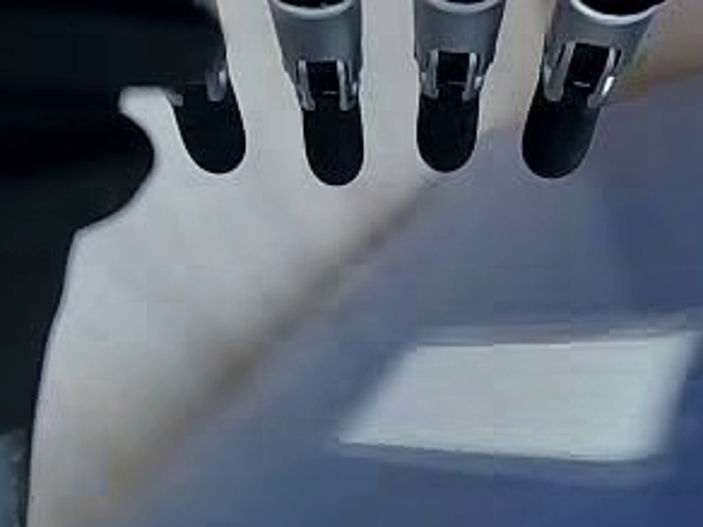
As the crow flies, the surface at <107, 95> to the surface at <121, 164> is 0.5 cm.
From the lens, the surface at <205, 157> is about 17.1 cm away.
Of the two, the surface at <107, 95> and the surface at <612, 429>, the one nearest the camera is the surface at <107, 95>.
